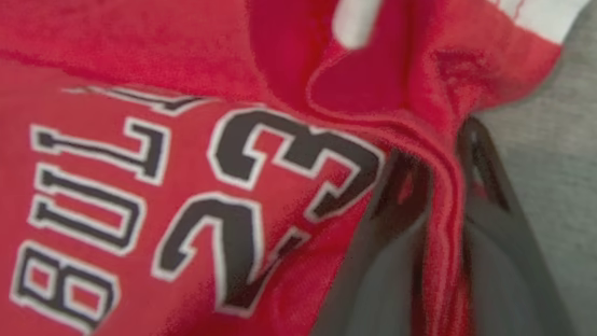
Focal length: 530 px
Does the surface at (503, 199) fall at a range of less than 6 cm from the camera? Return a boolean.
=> False
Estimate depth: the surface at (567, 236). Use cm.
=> 9.2 cm.
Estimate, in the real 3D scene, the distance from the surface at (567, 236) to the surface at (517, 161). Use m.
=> 0.016 m.
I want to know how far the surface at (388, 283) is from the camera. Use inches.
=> 2.8 in.
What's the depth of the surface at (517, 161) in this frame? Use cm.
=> 9.5 cm.
